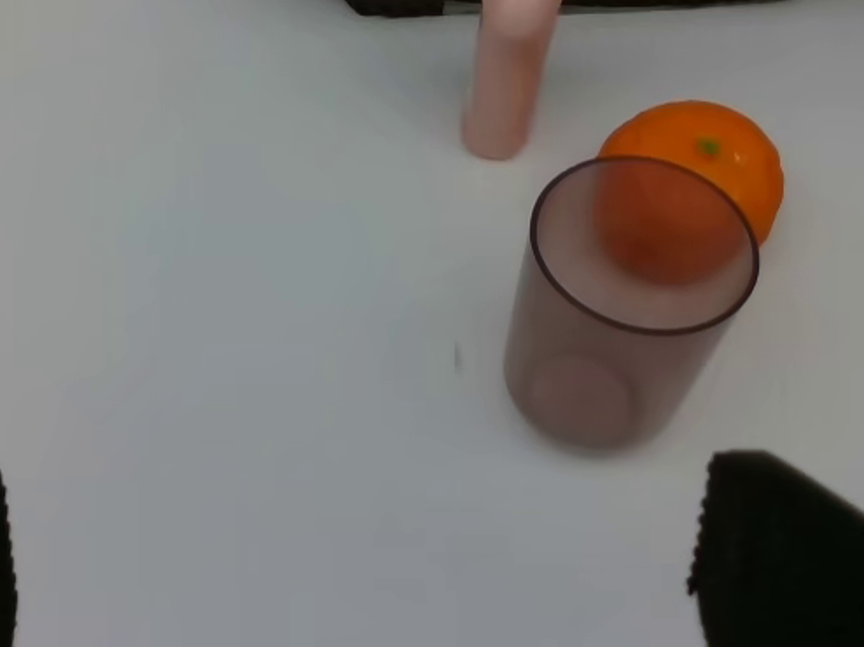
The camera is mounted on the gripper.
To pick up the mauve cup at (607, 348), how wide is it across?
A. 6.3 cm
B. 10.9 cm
A
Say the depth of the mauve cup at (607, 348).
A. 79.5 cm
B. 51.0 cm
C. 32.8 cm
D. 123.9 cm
C
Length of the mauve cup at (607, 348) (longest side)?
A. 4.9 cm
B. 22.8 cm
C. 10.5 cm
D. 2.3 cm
C
